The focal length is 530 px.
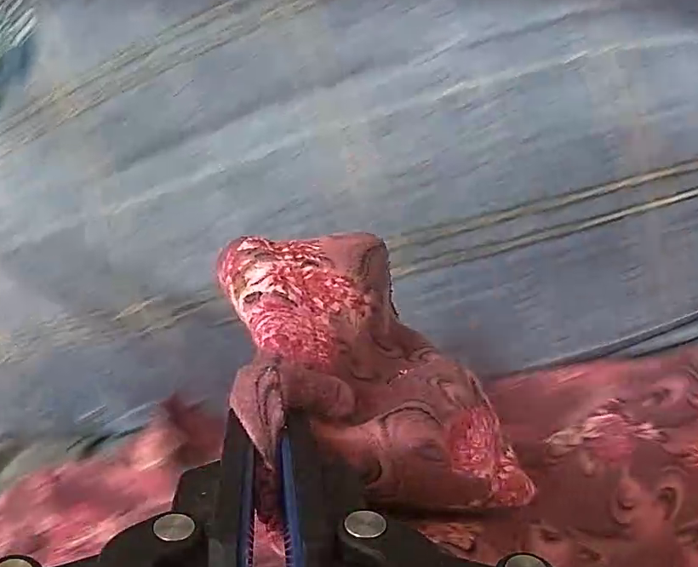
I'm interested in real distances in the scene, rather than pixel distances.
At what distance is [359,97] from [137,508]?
0.281 meters

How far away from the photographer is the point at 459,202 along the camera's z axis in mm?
281

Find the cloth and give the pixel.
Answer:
(660, 487)

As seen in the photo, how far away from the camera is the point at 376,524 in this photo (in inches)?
3.27

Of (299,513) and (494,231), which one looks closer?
(299,513)

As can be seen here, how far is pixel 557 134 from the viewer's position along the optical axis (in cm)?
26.1

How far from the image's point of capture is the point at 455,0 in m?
0.244

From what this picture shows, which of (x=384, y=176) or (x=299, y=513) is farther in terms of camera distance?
(x=384, y=176)

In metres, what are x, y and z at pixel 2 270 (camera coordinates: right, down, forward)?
(-0.247, -0.010, 0.318)

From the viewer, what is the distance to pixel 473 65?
10.02 inches

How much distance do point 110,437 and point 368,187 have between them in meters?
0.270

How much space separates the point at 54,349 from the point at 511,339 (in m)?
0.319

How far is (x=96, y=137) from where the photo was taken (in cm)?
28.6

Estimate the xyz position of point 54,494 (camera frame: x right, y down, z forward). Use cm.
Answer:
(-20.7, 15.6, 31.3)

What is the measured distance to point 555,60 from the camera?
24.7 cm

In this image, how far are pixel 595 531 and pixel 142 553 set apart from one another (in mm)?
197

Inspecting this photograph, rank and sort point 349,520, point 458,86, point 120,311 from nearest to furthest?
point 349,520
point 458,86
point 120,311

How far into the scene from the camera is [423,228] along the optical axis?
288 millimetres
